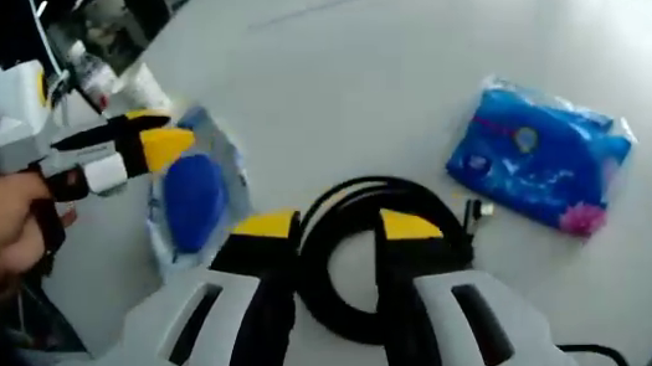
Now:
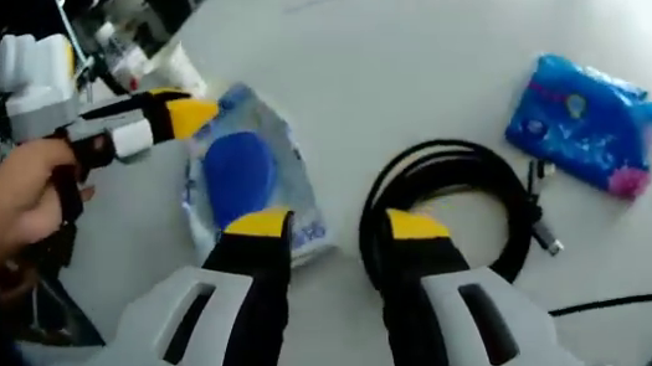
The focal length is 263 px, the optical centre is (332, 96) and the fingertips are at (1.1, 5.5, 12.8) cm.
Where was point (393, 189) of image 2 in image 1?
[324, 222]
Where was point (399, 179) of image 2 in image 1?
[330, 213]
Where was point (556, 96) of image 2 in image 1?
[505, 129]
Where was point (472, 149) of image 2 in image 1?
[407, 185]
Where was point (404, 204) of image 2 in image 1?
[333, 239]
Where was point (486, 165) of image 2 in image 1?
[419, 202]
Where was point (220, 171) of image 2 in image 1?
[177, 193]
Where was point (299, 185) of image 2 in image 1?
[244, 211]
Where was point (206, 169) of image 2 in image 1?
[166, 189]
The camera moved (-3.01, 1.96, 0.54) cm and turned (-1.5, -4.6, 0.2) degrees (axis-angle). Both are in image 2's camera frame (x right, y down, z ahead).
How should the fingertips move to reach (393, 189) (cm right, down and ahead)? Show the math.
Same point in image 1: (324, 222)
Lens distortion: small
With the camera's turn undone = (324, 222) rotated by (1.5, 4.6, -0.2) degrees = (346, 214)
Shift in x = 346 − 393 = -47 px
Pixels from centre = 346 − 332 = 14 px
Depth = (focal length × move right − pixels from centre × move ahead) / shift = (263 × (-3.01) − 14 × 0.54) / (-47) = (-791.63 − 7.56) / (-47) = -799.19 / (-47) = 17.0 cm
Right of the camera ≈ 4.1 cm
Down from the camera ≈ 6.4 cm
Offset = (right, down, depth) − fingertips = (4.1, 6.4, 17.0) − (1.1, 5.5, 12.8) = (3.0, 0.9, 4.2) cm
Between the fingers? no
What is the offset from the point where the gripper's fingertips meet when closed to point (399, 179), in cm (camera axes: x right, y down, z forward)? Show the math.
Same point in image 1: (330, 213)
Lens distortion: small
With the camera's turn undone = (330, 213) rotated by (1.5, 4.6, -0.2) degrees = (351, 205)
Shift in x = 351 − 399 = -48 px
Pixels from centre = 351 − 332 = 19 px
Depth = (focal length × move right − pixels from centre × move ahead) / shift = (263 × (-3.01) − 19 × 0.54) / (-48) = (-791.63 − 10.26) / (-48) = -801.89 / (-48) = 16.7 cm
Right of the camera ≈ 4.5 cm
Down from the camera ≈ 5.6 cm
Offset = (right, down, depth) − fingertips = (4.5, 5.6, 16.7) − (1.1, 5.5, 12.8) = (3.4, 0.1, 3.9) cm
Between the fingers? no
